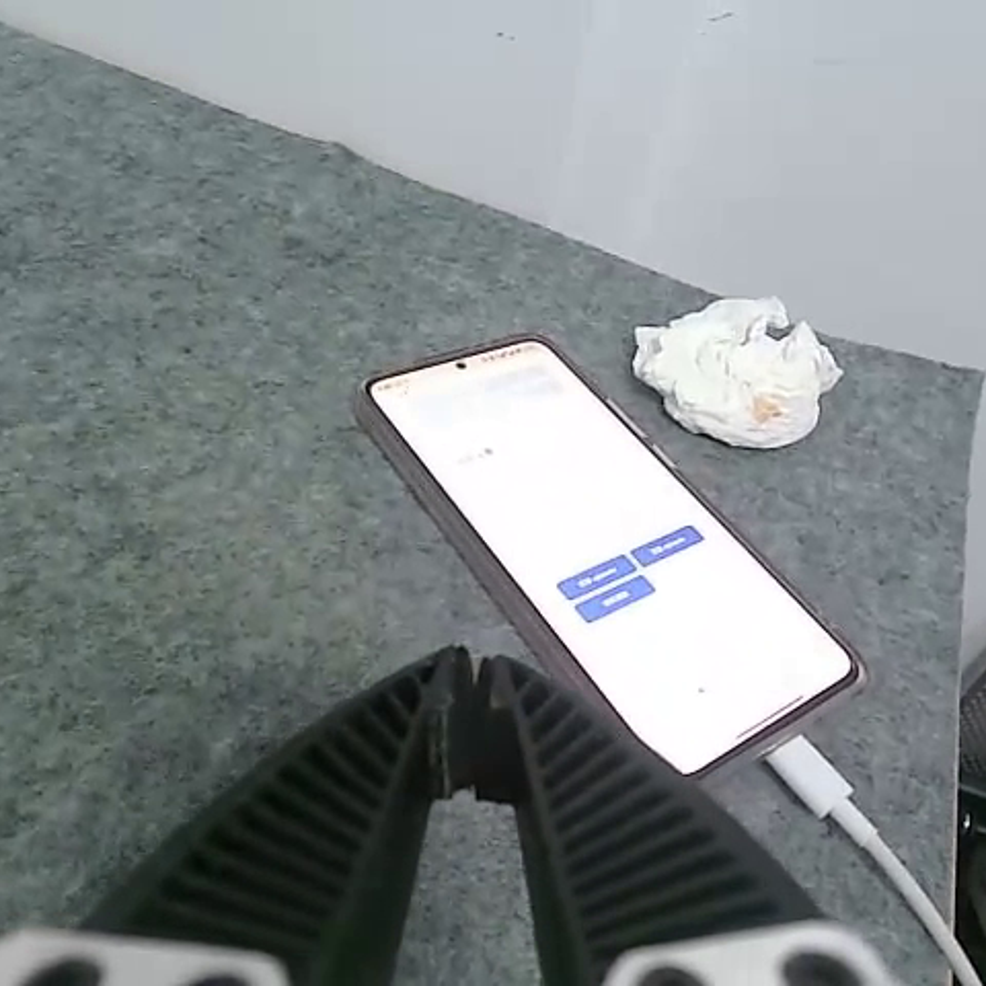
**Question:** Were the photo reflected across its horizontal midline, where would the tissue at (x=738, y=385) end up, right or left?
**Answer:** right

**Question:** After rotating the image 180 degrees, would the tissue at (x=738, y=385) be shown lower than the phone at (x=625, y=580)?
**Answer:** yes

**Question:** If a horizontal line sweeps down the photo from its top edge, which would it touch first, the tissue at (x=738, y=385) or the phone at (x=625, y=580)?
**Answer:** the tissue

